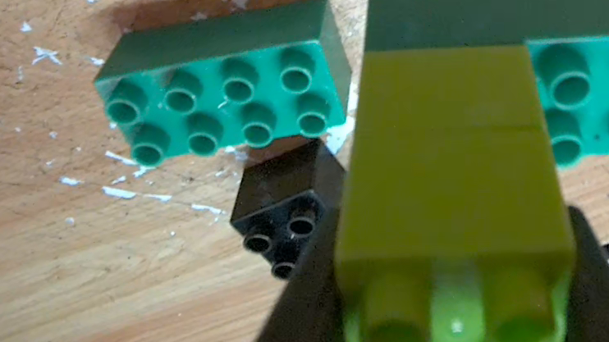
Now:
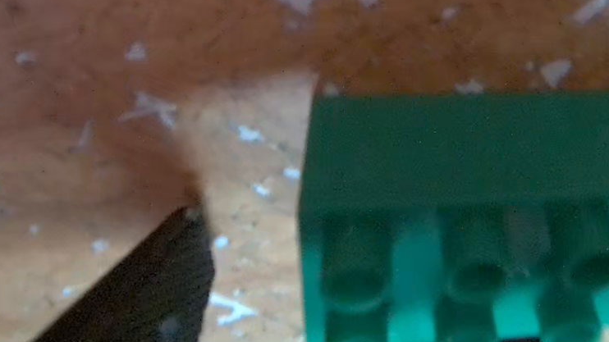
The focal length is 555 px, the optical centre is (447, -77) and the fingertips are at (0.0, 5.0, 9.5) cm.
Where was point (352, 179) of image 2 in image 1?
[123, 67]
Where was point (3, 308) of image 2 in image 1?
[21, 178]
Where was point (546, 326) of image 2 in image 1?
[244, 120]
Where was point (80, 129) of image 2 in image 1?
[17, 71]
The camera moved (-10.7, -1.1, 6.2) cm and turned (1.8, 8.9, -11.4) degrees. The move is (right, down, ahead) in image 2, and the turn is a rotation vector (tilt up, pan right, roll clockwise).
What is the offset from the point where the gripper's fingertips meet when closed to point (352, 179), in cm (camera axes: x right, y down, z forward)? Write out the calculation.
In image 1: (123, 67)
Lens distortion: small
With the camera's turn undone = (123, 67) rotated by (-1.8, -8.9, 11.4) degrees = (-36, 19)
Disparity in x = -36 − 352 = -388 px
Pixels from centre = -36 − 447 = -483 px
Depth = (focal length × move right − pixels from centre × move ahead) / disparity = (555 × (-10.7) − (-483) × 6.2) / (-388) = (-5938.5 − (-2994.6)) / (-388) = -2943.9 / (-388) = 7.6 cm
Right of the camera ≈ -1.3 cm
Down from the camera ≈ 3.3 cm
From the fingertips = (right, down, depth) − fingertips = (-1.3, 3.3, 7.6) − (0.0, 5.0, 9.5) = (-1.3, -1.7, -1.9) cm
Between the fingers? no
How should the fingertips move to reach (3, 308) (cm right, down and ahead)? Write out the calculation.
In image 1: (21, 178)
Lens distortion: small
With the camera's turn undone = (21, 178) rotated by (-1.8, -8.9, 11.4) degrees = (-199, 127)
Disparity in x = -199 − 3 = -202 px
Pixels from centre = -199 − 447 = -646 px
Depth = (focal length × move right − pixels from centre × move ahead) / disparity = (555 × (-10.7) − (-646) × 6.2) / (-202) = (-5938.5 − (-4005.2)) / (-202) = -1933.3 / (-202) = 9.6 cm
Right of the camera ≈ -7.7 cm
Down from the camera ≈ 6.3 cm
From the fingertips = (right, down, depth) − fingertips = (-7.7, 6.3, 9.6) − (0.0, 5.0, 9.5) = (-7.7, 1.3, 0.1) cm
Between the fingers? no
